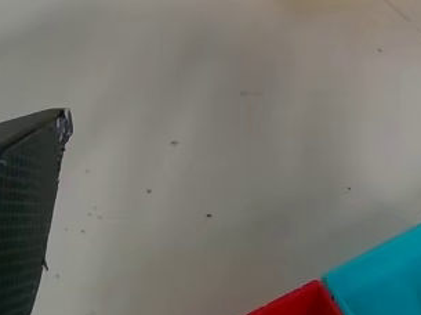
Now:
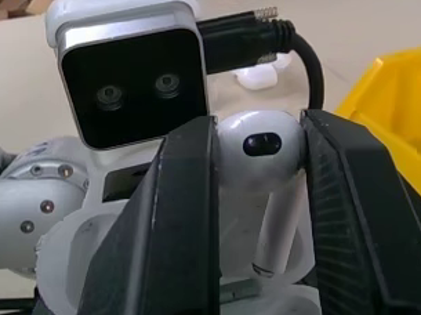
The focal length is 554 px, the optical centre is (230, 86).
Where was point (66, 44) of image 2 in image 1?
out of view
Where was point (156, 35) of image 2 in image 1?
out of view
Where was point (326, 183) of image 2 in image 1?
on the gripper
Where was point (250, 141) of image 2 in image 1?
out of view
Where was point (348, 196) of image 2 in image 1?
on the gripper
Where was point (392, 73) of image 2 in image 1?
out of view
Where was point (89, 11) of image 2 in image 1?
out of view
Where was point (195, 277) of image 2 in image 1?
on the gripper
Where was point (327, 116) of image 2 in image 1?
on the gripper
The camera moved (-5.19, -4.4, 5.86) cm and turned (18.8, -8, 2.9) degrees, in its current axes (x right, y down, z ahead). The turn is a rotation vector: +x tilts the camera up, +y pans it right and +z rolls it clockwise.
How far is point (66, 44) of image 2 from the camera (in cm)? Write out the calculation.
Match in image 1: out of view, so can't triangulate
Depth by eye: about 15.5 cm
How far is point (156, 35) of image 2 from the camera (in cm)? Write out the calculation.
Match in image 1: out of view, so can't triangulate
Depth by eye: about 15.9 cm
